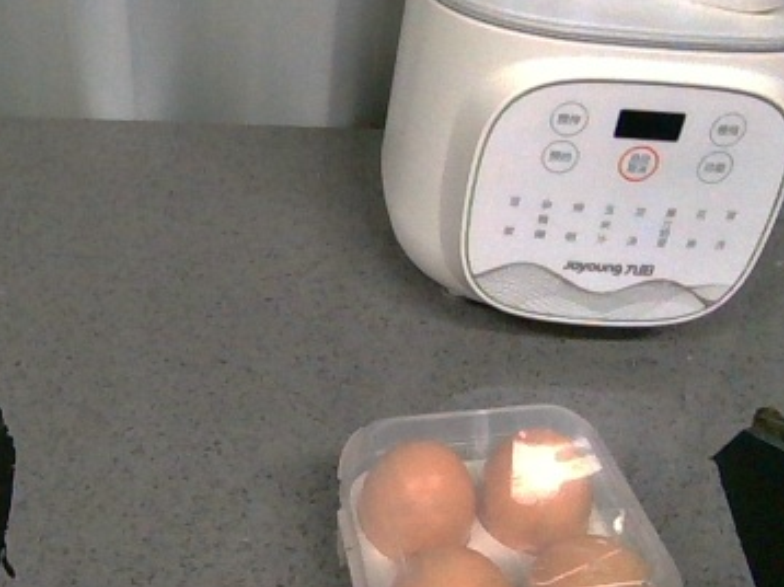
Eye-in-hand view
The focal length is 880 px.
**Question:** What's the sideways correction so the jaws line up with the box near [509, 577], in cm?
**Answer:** 6.5 cm right

